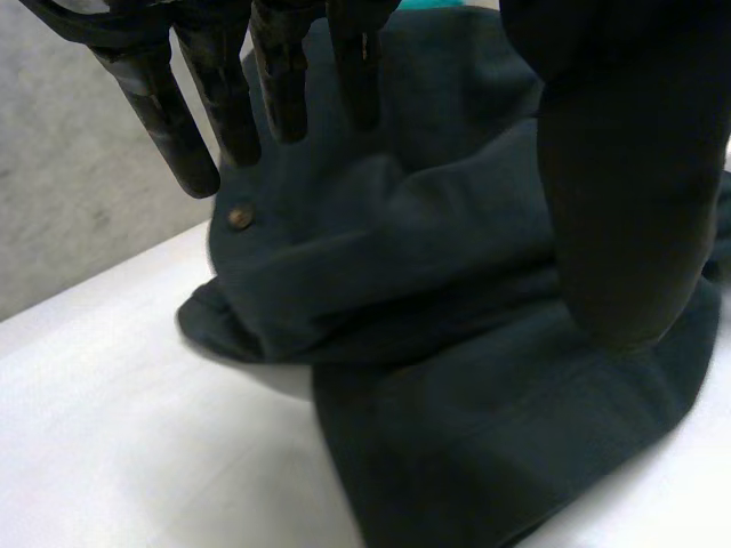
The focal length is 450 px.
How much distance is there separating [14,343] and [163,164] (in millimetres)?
357

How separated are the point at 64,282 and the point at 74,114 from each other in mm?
237

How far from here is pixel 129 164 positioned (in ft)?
2.251

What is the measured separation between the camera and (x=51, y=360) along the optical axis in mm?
401

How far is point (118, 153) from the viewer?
67.2 centimetres

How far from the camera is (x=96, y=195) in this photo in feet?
2.142

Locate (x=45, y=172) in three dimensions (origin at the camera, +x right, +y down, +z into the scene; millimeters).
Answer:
(-437, -143, 604)

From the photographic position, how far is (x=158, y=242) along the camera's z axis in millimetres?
726

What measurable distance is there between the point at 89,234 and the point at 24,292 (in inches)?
4.46

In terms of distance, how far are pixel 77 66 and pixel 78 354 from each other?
0.455 metres

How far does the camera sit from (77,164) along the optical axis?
631 mm

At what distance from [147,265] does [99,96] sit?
264 mm

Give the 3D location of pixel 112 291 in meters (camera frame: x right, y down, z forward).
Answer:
(-0.313, 0.017, 0.549)

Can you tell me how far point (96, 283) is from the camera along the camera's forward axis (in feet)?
2.006

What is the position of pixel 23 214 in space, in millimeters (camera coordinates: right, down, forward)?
(-454, -85, 588)

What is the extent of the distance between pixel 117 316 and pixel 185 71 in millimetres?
475

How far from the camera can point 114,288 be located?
0.564 metres

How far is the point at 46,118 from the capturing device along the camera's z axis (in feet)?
1.967
